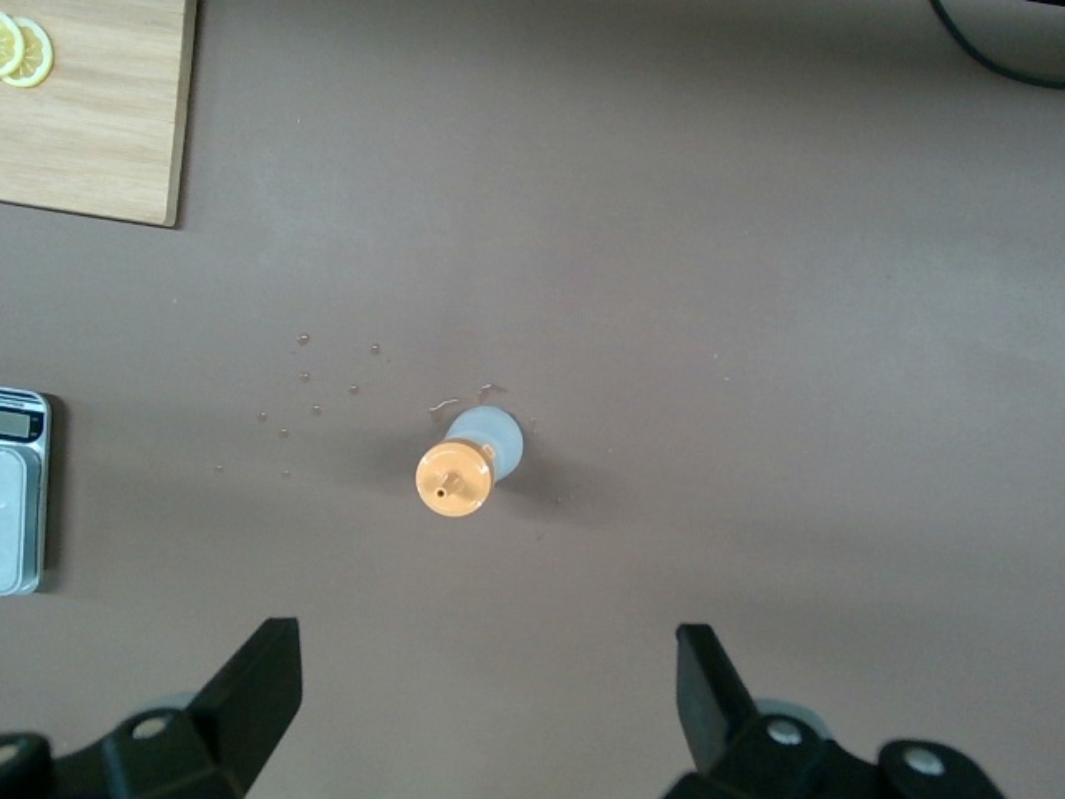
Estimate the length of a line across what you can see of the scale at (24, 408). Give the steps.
Real size ~ 19.6 cm
Opposite edges: (25, 392), (25, 593)
Apparent size = 593 - 392 = 201 px
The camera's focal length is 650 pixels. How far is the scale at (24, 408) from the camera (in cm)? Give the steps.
Depth = focal length * real size / apparent size = 650 * 19.6 / 201 = 63.4 cm
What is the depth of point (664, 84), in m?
0.566
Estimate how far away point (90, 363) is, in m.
0.625
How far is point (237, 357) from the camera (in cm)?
61.5
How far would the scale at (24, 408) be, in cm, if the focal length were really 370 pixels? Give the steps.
Depth = focal length * real size / apparent size = 370 * 19.6 / 201 = 36.1 cm
